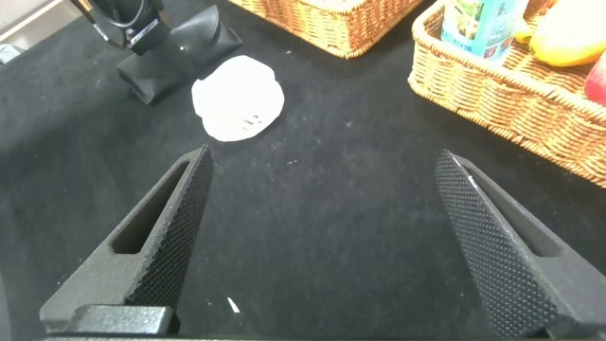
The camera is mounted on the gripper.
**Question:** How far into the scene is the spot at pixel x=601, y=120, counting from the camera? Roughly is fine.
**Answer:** 8 inches

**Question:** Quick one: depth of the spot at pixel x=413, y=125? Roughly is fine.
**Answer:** 12 inches

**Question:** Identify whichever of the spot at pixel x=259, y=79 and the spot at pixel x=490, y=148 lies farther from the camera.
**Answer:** The spot at pixel x=259, y=79

